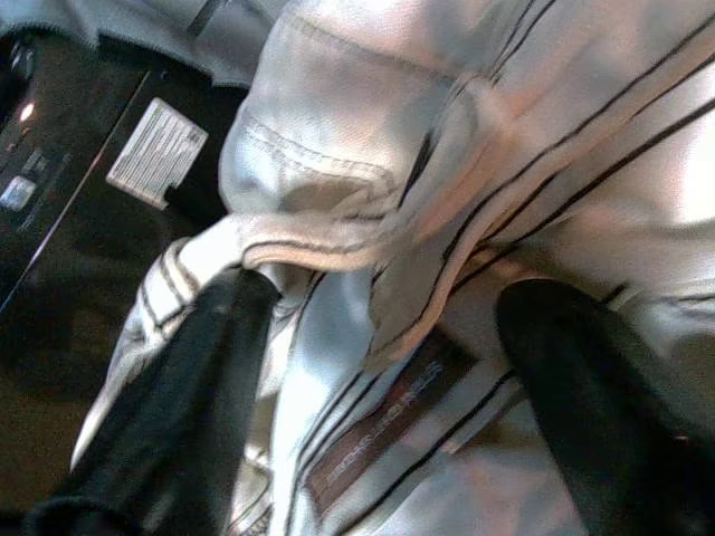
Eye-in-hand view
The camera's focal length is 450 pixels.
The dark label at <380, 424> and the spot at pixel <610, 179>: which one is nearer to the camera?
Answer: The spot at pixel <610, 179>.
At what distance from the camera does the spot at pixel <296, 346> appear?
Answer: 12.3 cm.
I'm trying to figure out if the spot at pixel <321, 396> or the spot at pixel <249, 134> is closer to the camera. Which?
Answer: The spot at pixel <321, 396>.
